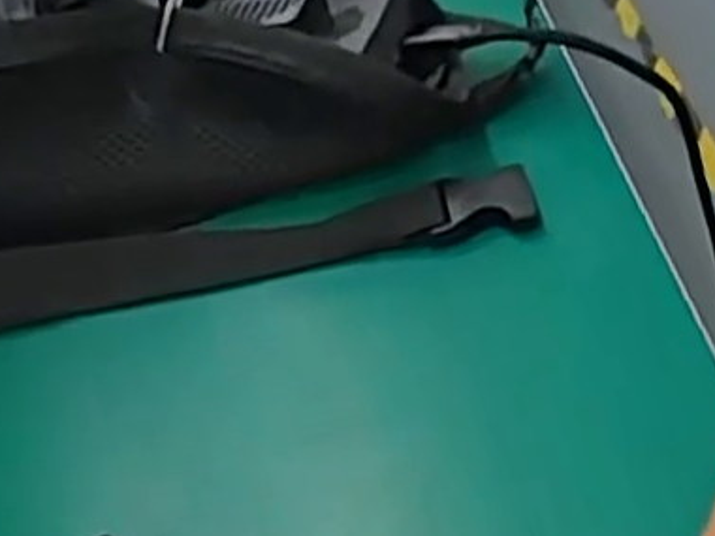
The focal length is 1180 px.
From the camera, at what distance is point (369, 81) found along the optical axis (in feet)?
1.374

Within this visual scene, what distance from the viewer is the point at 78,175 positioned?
0.436 metres

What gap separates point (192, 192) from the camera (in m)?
0.443

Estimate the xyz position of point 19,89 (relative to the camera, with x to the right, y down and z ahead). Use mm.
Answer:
(-113, -61, 419)

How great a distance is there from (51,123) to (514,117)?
17.5cm

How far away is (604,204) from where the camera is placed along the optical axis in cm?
44.6

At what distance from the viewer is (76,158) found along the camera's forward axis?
433 mm

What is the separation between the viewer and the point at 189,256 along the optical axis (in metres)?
0.432

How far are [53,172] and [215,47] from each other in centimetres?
7.2

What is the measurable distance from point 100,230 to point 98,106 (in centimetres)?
4.6

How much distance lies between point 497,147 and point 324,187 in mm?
69

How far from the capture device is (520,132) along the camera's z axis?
467mm

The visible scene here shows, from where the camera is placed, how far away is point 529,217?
417 mm

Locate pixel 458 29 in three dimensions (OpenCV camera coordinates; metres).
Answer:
(0.039, -0.092, 0.451)

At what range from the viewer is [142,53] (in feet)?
1.400

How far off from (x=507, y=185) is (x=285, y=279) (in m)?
0.087

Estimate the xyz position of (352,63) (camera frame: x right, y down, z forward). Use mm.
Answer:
(-1, -72, 417)
